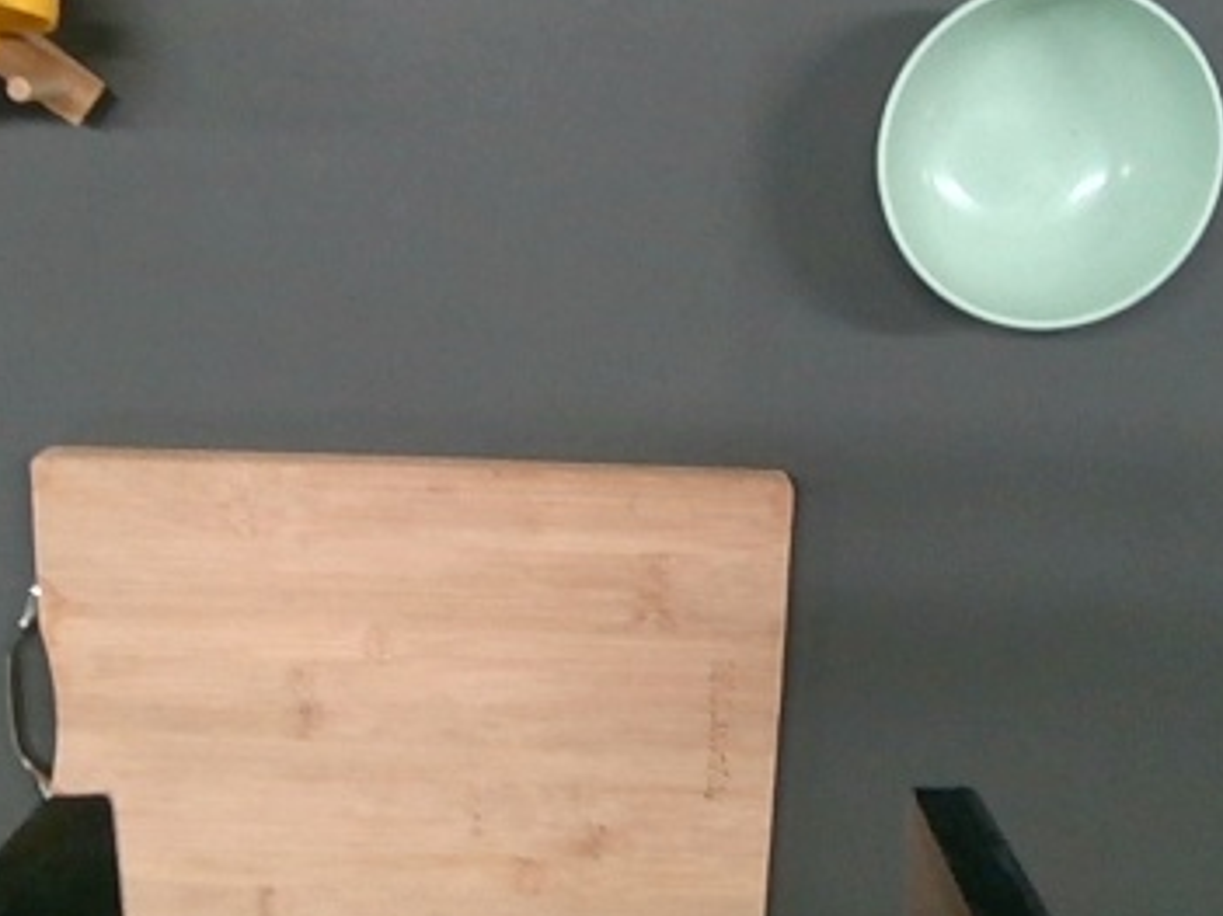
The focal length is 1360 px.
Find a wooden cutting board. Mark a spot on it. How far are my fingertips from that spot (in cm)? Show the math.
Where the fingertips would meet: pixel (517, 876), depth ~ 16.4 cm
Wooden cutting board: pixel (395, 708), depth ~ 60.7 cm
Ahead = object depth - fingertip depth = 60.7 - 16.4 = 44.3 cm
Right of the fingertips ~ -8.3 cm
Down from the fingertips ~ 9.2 cm
Distance = sqrt(ahead**2 + right**2 + down**2) = sqrt(44.3**2 + (-8.3)**2 + 9.2**2) = 46.0 cm
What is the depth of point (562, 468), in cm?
58.6
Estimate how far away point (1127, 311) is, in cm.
58.5
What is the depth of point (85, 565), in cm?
59.4
